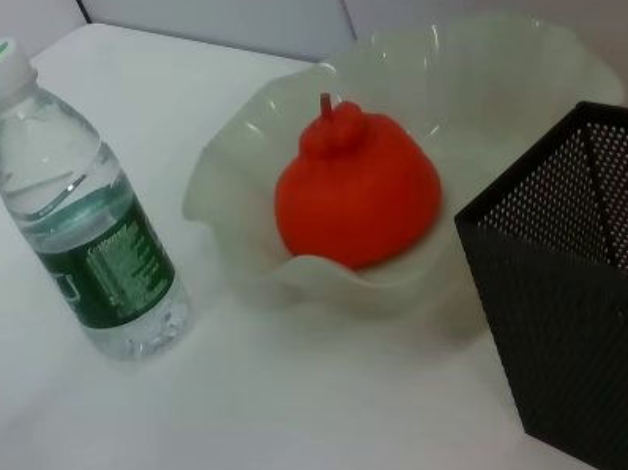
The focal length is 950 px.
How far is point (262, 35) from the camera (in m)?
0.727
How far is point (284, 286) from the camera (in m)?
0.501
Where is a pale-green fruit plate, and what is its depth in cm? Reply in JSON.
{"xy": [551, 65], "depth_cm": 47.8}
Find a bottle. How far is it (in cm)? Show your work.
Position in the image: (79, 229)
Endpoints: (20, 229), (120, 169)
Size in pixels = √((120 − 20)² + (229 − 169)²) = 117 px
True size ≈ 5.6 cm
Depth = focal length × true size / size in pixels = 950 × 5.6 / 117 = 45.5 cm
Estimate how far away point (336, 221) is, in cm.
46.4
